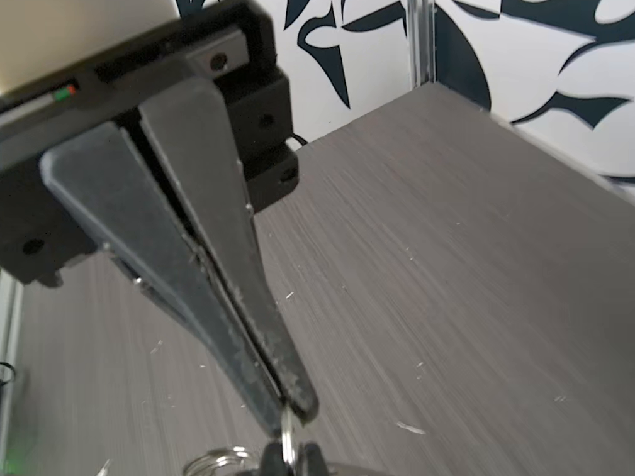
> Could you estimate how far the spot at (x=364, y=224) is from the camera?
Depth: 0.538 m.
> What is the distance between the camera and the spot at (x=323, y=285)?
About 0.490 m.
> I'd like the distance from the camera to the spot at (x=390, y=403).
The camera is 0.389 m from the spot at (x=390, y=403).
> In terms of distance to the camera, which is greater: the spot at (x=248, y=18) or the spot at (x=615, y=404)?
That's the spot at (x=615, y=404).
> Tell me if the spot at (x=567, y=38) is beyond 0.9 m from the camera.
no
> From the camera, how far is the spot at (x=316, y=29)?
The camera is 0.656 m from the spot at (x=316, y=29).
